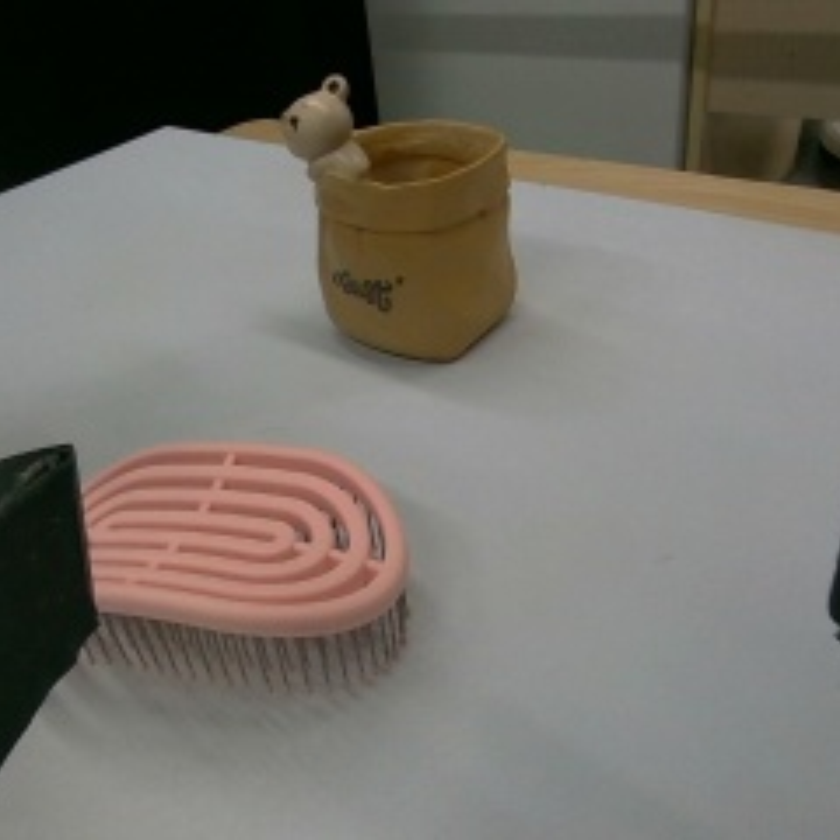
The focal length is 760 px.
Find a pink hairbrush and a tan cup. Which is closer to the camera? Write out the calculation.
Pink hairbrush: pixel (246, 533), depth ≈ 20.4 cm
Tan cup: pixel (414, 218), depth ≈ 27.5 cm
Compare the depths: 20.4 < 27.5
Answer: pink hairbrush
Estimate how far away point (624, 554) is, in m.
0.219
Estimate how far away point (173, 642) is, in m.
0.210
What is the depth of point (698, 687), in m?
0.183
